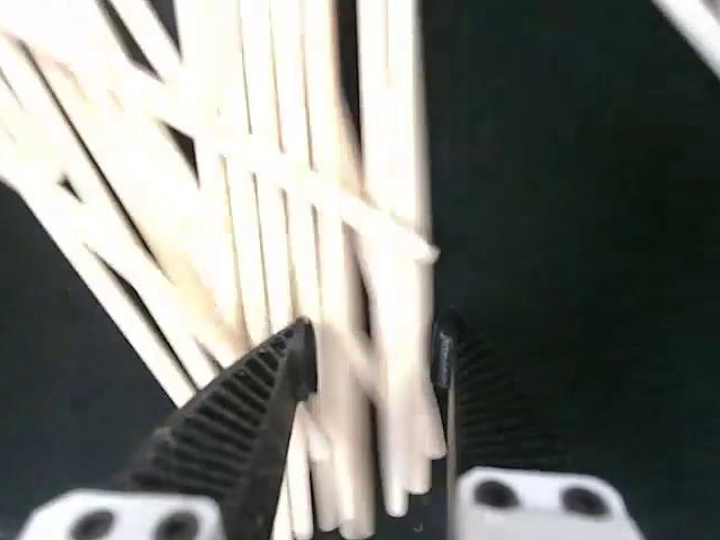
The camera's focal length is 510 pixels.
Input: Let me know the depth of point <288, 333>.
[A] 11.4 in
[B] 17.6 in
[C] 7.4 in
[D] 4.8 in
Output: D
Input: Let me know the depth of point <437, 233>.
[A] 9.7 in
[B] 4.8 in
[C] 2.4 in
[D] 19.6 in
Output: B
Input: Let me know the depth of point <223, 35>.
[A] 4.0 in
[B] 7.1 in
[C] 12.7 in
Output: A
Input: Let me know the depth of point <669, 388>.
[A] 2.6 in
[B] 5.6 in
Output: B
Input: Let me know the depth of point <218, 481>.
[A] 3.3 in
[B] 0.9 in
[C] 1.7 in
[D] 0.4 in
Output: A
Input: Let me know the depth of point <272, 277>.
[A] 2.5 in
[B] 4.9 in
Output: B
